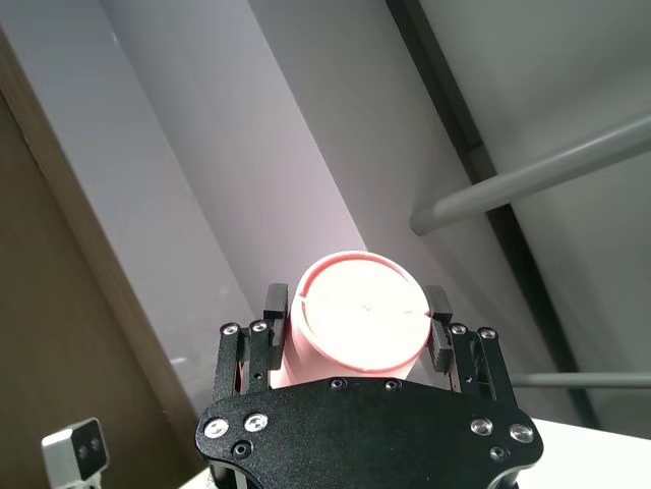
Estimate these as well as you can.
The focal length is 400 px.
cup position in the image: (361, 322)
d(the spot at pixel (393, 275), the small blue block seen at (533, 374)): no small blue block in view
